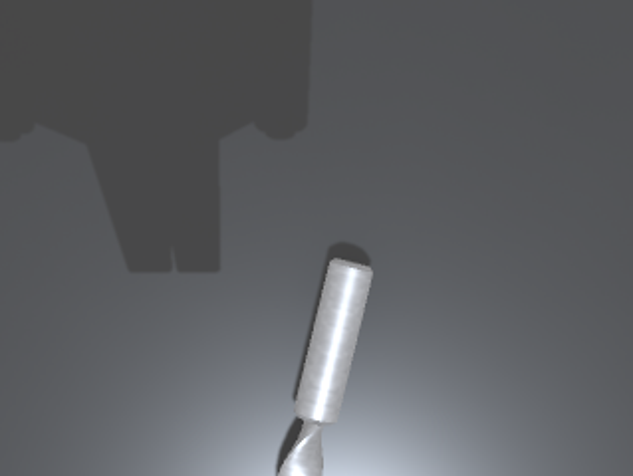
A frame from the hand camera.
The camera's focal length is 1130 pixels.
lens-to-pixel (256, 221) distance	9 inches
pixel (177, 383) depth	9 inches
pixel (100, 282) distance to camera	9 inches
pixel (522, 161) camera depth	9 inches
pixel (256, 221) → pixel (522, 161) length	2 inches
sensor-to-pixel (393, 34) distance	9 inches
